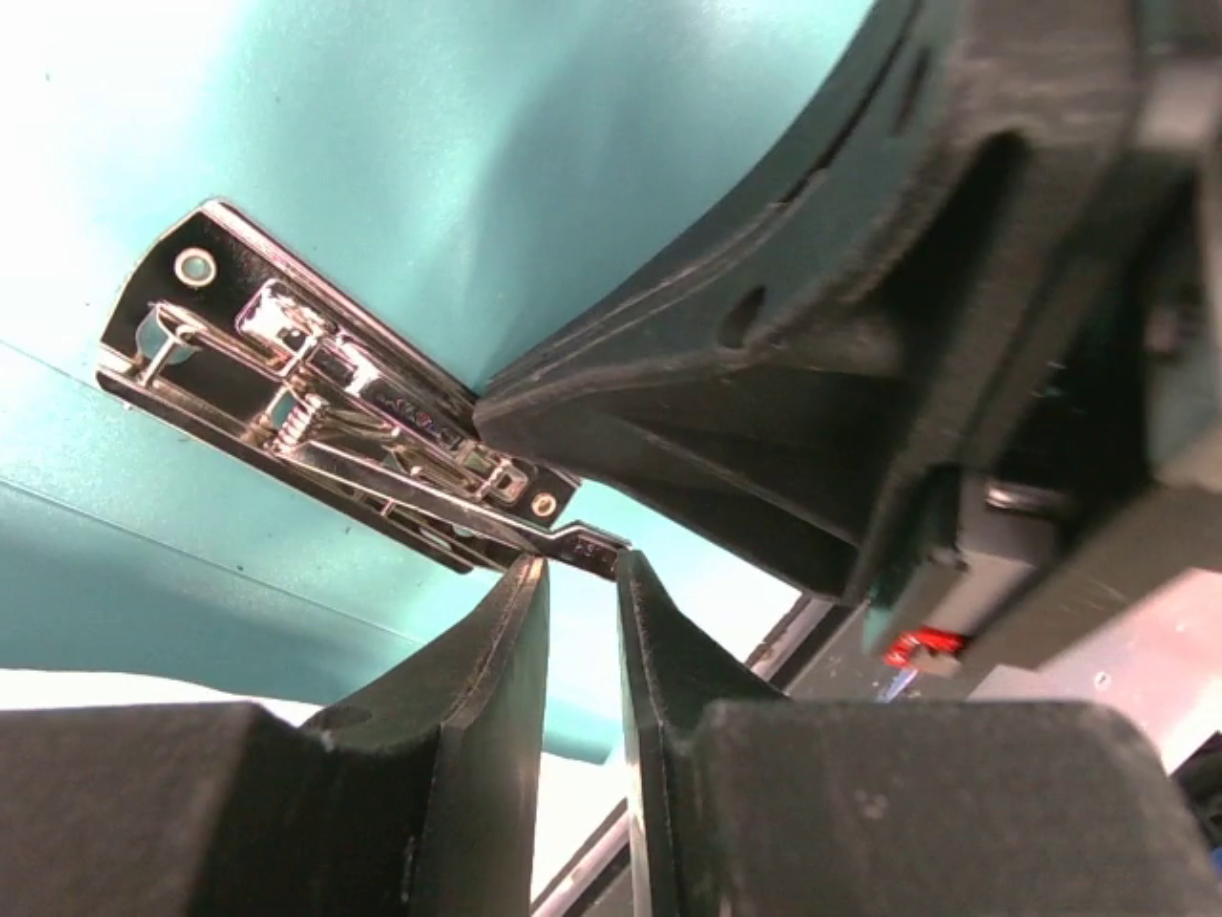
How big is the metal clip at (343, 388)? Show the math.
Physical size ~ 10.1 cm
Opposite edges: (131, 279), (565, 503)
Apparent size = sqrt((565 - 131)**2 + (503 - 279)**2) = 488 px
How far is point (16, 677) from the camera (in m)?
0.146
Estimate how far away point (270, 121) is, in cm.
12.2
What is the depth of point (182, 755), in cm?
3.2
